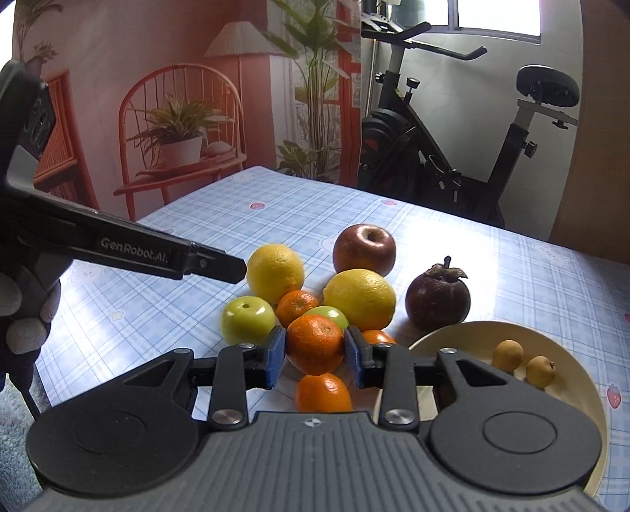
estimated depth of the surface at (236, 304): 22.6 cm.
camera-to-surface at (205, 332) distance: 25.4 cm.
the surface at (470, 109) rearward offset from the surface at (177, 76): 33.6 cm.
depth separation the surface at (399, 299) to the surface at (202, 240): 10.8 cm.
the surface at (310, 117) distance to camera: 100.3 cm.
true distance the surface at (236, 304) to the surface at (310, 117): 95.9 cm.
the surface at (470, 109) distance from the surface at (205, 332): 132.2 cm.
